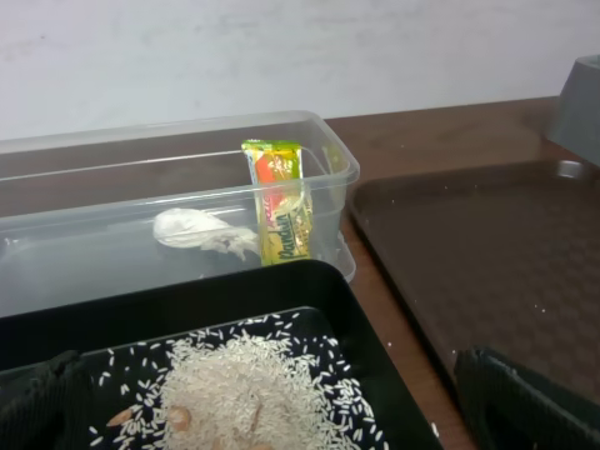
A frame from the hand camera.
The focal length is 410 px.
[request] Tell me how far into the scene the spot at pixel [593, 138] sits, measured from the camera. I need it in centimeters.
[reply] Estimated at 50.6 cm.
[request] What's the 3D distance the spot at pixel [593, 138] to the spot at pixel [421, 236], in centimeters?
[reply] About 29.1 cm, straight-line.
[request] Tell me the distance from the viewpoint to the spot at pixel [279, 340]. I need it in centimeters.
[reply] The spot at pixel [279, 340] sits about 28.3 cm away.
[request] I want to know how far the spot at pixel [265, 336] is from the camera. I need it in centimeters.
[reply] It's 28.6 cm away.
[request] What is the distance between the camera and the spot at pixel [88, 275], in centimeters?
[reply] That's 27.4 cm.
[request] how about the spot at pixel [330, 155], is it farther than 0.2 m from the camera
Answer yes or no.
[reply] Yes.
